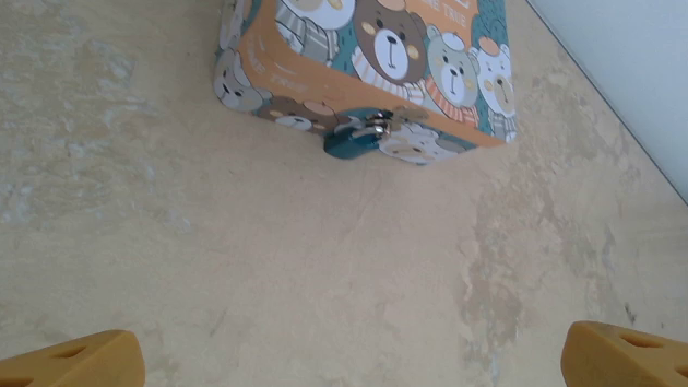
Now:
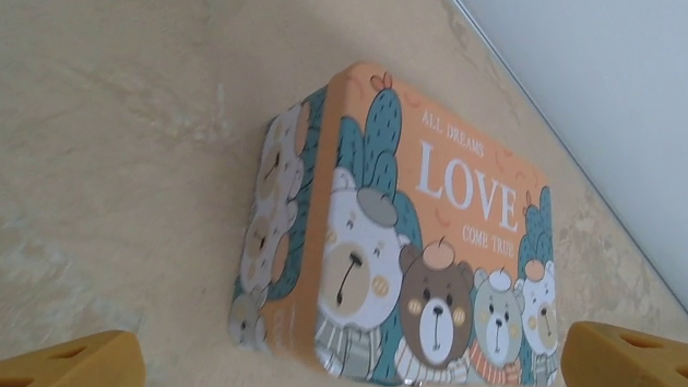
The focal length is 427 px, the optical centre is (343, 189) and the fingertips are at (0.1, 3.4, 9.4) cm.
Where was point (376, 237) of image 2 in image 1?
out of view
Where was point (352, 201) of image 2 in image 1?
out of view
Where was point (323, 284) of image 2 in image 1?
out of view
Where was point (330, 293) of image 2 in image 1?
out of view
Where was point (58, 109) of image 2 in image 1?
out of view
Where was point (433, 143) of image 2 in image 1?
out of view
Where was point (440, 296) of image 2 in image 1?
[393, 30]
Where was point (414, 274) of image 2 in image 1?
[366, 4]
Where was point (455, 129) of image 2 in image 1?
out of view
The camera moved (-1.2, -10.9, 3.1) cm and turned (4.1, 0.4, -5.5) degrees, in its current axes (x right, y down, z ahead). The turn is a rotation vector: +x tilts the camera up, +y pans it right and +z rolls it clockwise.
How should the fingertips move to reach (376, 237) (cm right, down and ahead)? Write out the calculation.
In image 1: out of view, so can't triangulate
Depth by eye ≈ 17.0 cm
Right of the camera = (x − centre x) × depth / focal length = (376 − 343) × 17.0 / 427 = 1.3 cm
Down from the camera = (y − centre y) × depth / focal length = (237 − 189) × 17.0 / 427 = 1.9 cm
Offset = (right, down, depth) − fingertips = (1.3, 1.9, 17.0) − (0.1, 3.4, 9.4) = (1.2, -1.5, 7.6) cm
Between the fingers? no
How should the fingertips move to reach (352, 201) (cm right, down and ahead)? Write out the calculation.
In image 1: out of view, so can't triangulate
Depth by eye ≈ 16.5 cm
Right of the camera = (x − centre x) × depth / focal length = (352 − 343) × 16.5 / 427 = 0.3 cm
Down from the camera = (y − centre y) × depth / focal length = (201 − 189) × 16.5 / 427 = 0.5 cm
Offset = (right, down, depth) − fingertips = (0.3, 0.5, 16.5) − (0.1, 3.4, 9.4) = (0.2, -2.9, 7.1) cm
Between the fingers? no
